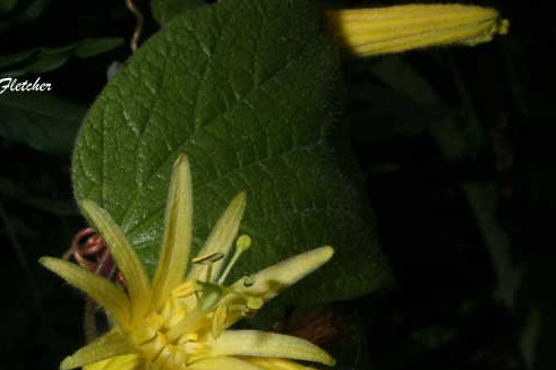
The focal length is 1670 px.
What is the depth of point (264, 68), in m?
0.320
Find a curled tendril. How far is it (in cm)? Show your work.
Position in the image: (95, 255)
Edge pixels: (76, 233), (125, 286)
Span in the image = sqrt((125 - 76)**2 + (286 - 233)**2) = 72 px
Physical span ~ 1.4 cm
Distance from the camera = focal length * physical span / span in the image = 1670 * 1.4 / 72 = 32.5 cm
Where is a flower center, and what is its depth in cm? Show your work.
Position in the image: (195, 313)
Edge pixels: (145, 358), (250, 243)
Span in the image = sqrt((250 - 145)**2 + (358 - 243)**2) = 156 px
Physical span ~ 2.8 cm
Distance from the camera = focal length * physical span / span in the image = 1670 * 2.8 / 156 = 30.0 cm
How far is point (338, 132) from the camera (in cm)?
33.3
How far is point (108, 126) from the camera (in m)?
0.307
